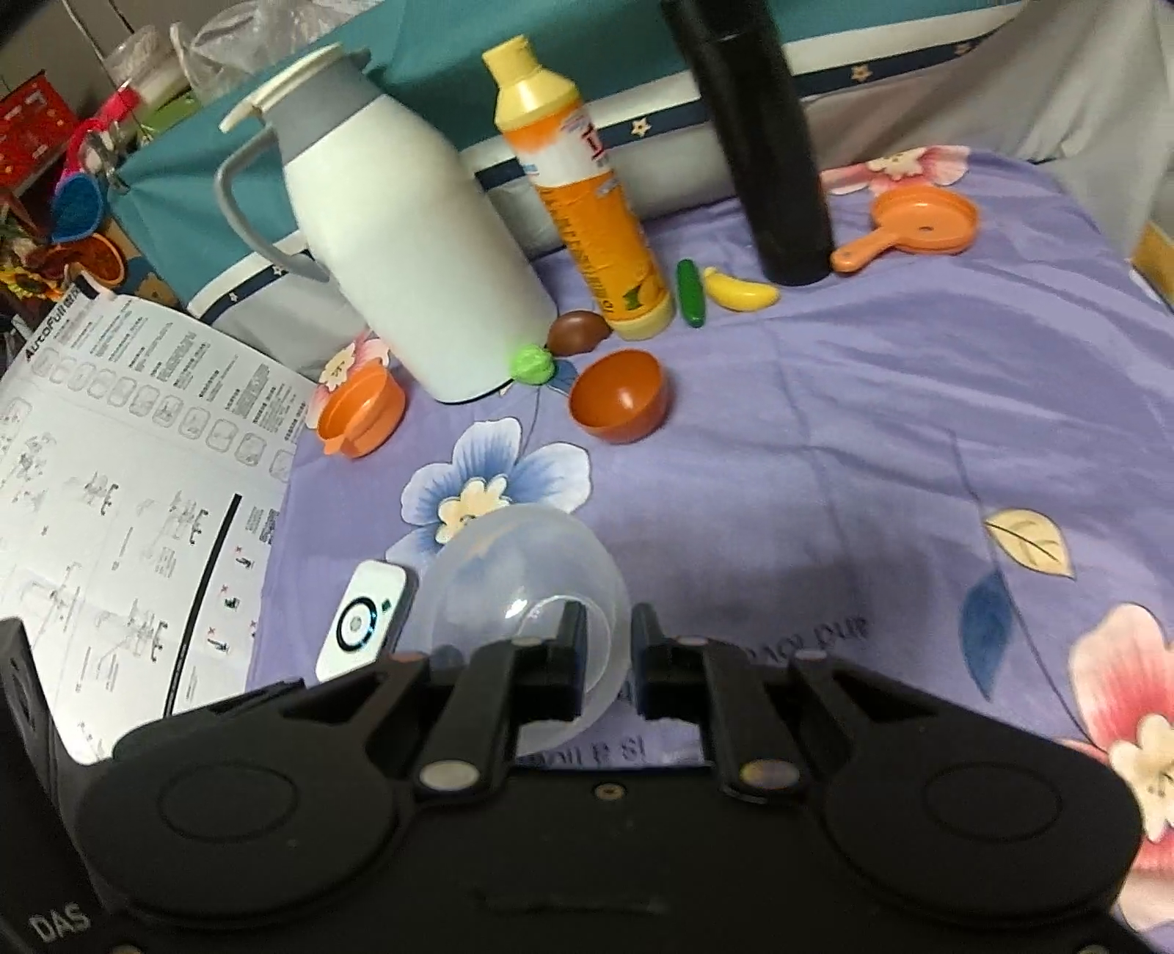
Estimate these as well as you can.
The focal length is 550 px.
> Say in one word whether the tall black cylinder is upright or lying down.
Upright
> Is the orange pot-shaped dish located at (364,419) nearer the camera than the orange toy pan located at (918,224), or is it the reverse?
the orange toy pan
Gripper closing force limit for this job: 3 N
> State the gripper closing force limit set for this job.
The gripper closing force limit is 3 N.
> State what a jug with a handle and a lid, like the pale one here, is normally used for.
Holding and pouring drinks
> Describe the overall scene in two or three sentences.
A black gripper is held over a purple floral cloth with several household objects and small toys on it. A pale jug with a grey handle, a bottle and a tall black cylinder stand towards the back, with toy food and orange toy cookware near them. A printed instruction sheet lies on the left.
